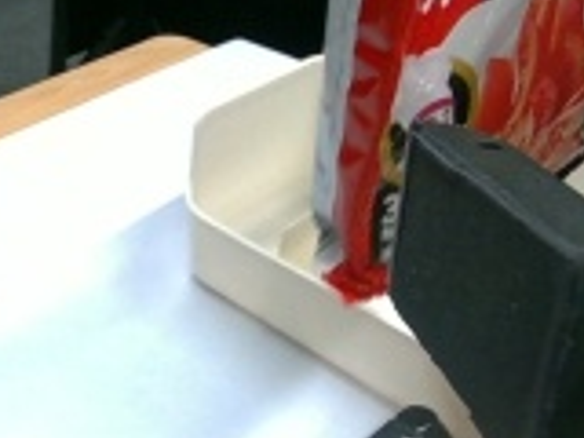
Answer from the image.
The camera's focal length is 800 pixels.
Is the pouch near [461, 12] set back farther from the camera than the tray near [242, 169]?
no

Say whether the surface at [512, 96] is located less than 15 centimeters from the camera that shot this.
no

Estimate how far from the lens the surface at [323, 417] is.
~36.7 centimeters

The tray near [242, 169] to the pouch near [461, 12], how far?
~21.9 centimeters

depth from camera for the surface at [45, 41]
~221.1 centimeters

